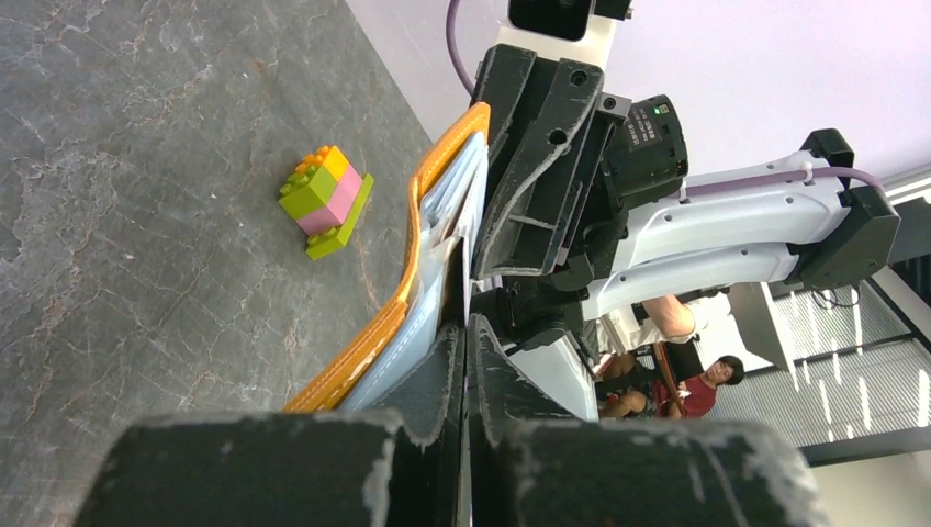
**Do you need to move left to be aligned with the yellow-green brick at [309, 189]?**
yes

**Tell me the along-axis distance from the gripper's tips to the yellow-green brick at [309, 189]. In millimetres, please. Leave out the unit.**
177

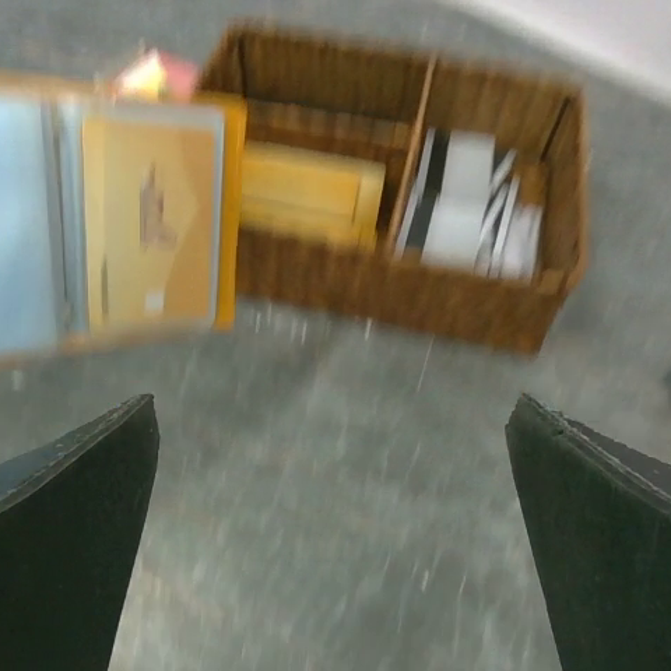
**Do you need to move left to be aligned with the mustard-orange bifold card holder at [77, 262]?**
yes

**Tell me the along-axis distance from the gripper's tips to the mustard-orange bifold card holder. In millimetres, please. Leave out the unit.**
89

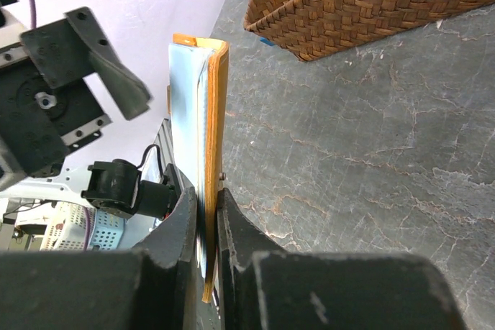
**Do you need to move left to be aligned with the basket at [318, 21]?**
no

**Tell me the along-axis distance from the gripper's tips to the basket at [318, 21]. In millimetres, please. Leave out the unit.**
164

